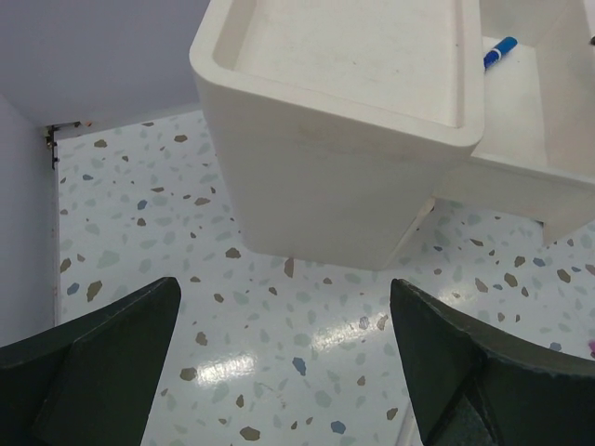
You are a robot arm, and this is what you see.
Give me the depth of point (x=348, y=179). Answer in a sentence. Judging by eye, point (x=348, y=179) is 280 millimeters from the camera.
Please report the distance between the lens and the blue-capped pen near (x=498, y=52). Answer in a sentence. The image puts the blue-capped pen near (x=498, y=52) at a depth of 391 millimeters.
how far between point (x=112, y=374) and the blue-capped pen near (x=498, y=52)
Answer in a sentence. The blue-capped pen near (x=498, y=52) lies at a distance from point (x=112, y=374) of about 458 millimeters.
Is point (x=305, y=293) nearer the camera than point (x=516, y=111), or is it the reverse? Answer in a sentence. Between point (x=305, y=293) and point (x=516, y=111), the one that comes first in depth is point (x=516, y=111).
Point (x=98, y=228) — depth? Answer in a sentence. In this image, the depth of point (x=98, y=228) is roughly 470 millimeters.
